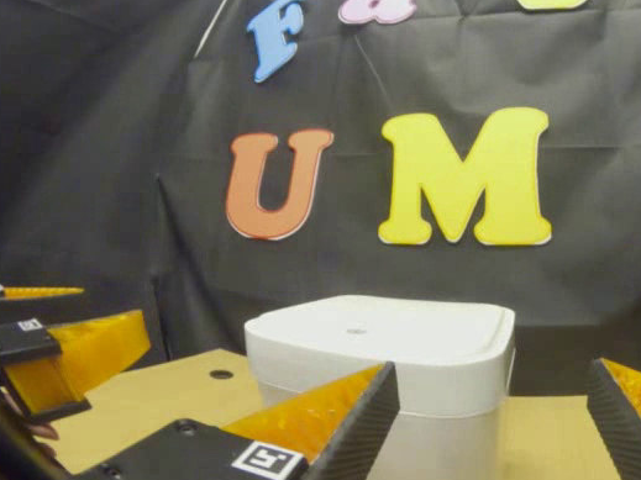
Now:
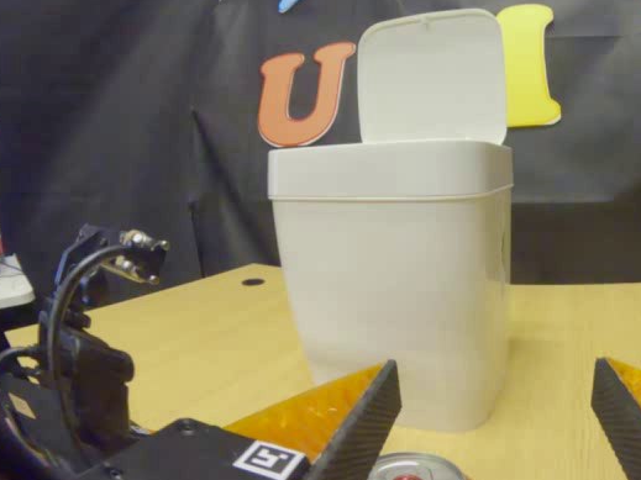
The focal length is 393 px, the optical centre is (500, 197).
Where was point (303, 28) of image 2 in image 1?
[279, 105]
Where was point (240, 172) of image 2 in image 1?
[206, 254]
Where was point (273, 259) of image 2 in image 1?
[240, 349]
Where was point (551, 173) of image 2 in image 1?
[540, 295]
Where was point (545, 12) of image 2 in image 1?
[539, 118]
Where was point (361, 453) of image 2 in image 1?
on the gripper
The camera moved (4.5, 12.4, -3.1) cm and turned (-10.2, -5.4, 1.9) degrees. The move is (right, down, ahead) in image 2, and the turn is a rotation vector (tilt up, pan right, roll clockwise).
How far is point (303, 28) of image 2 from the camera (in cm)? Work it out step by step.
In image 1: (279, 105)
Lens distortion: too large to triangulate
Depth ≈ 90.0 cm
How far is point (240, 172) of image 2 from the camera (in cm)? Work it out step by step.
In image 1: (206, 254)
Lens distortion: too large to triangulate
Depth ≈ 92.8 cm
